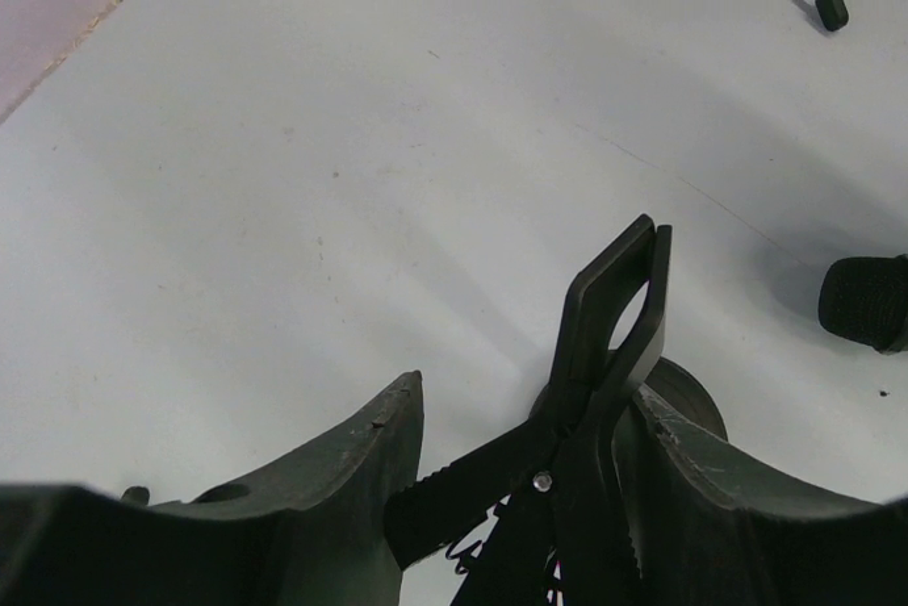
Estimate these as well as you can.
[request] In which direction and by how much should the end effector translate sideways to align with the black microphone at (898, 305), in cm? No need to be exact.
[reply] 18 centimeters to the right
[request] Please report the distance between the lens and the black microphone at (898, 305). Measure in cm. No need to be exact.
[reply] approx. 26 centimeters
